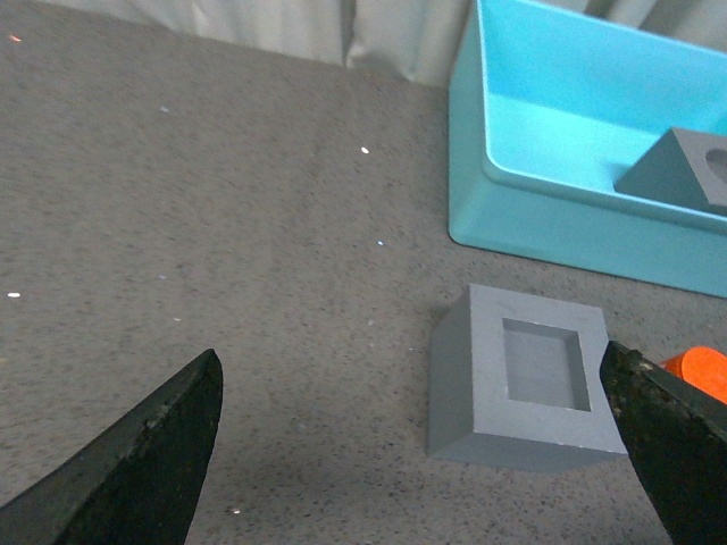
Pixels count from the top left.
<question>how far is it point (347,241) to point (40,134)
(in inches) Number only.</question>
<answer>10.6</answer>
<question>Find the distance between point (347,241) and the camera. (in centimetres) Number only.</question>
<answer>37.5</answer>
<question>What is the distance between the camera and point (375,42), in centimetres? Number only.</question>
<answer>45.8</answer>
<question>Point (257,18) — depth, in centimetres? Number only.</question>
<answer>46.1</answer>
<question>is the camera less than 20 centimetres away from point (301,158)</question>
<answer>No.</answer>
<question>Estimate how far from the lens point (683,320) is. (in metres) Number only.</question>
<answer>0.402</answer>
